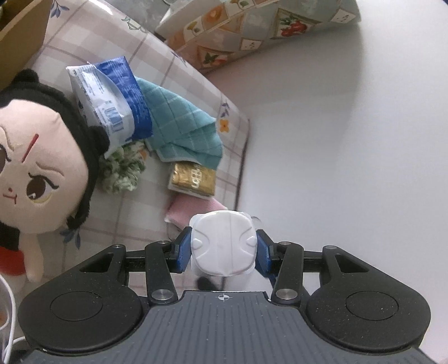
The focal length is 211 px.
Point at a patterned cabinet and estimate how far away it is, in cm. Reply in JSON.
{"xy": [252, 25], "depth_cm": 43.4}
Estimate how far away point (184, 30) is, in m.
0.572
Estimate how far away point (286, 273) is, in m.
0.069
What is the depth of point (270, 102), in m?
0.506
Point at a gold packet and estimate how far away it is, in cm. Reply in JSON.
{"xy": [193, 179], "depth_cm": 31.7}
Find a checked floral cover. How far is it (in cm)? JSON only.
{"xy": [134, 218], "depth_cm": 28.4}
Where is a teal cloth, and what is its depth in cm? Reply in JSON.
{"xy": [184, 128], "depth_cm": 29.9}
